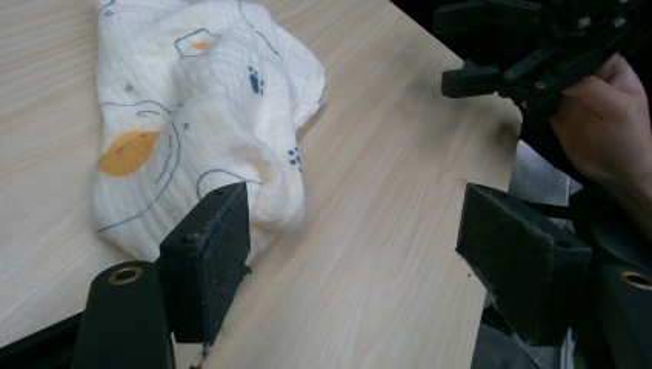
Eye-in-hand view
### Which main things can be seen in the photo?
Patterned cloth, table, black grippers, a person's hand

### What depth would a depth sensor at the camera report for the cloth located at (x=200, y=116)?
159mm.

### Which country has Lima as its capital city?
Peru

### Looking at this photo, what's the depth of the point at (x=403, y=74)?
337mm.

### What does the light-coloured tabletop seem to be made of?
Wood or wood laminate

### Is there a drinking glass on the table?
No

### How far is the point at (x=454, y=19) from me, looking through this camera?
302mm.

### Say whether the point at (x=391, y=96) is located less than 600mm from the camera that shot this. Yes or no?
Yes.

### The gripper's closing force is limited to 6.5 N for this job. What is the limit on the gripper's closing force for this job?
The gripper's closing force is limited to 6.5 N.

